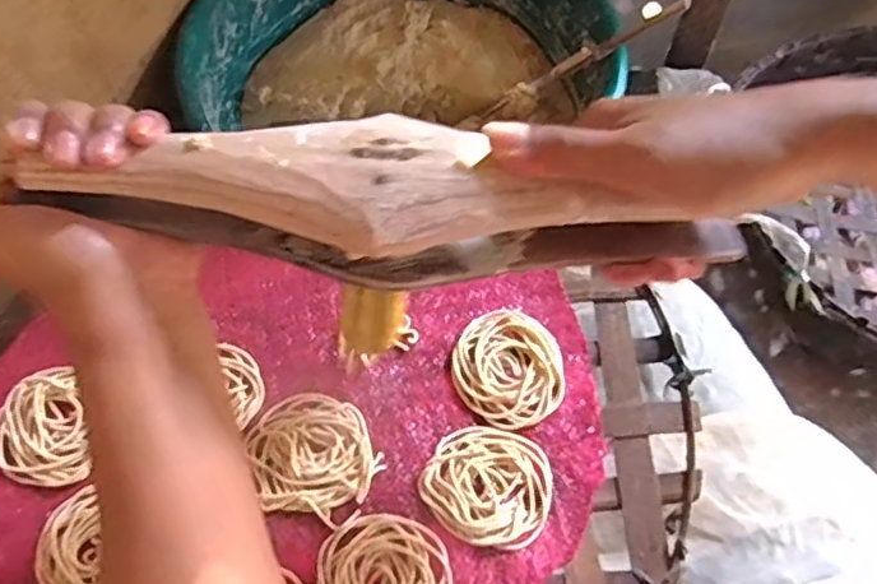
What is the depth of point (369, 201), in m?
0.287
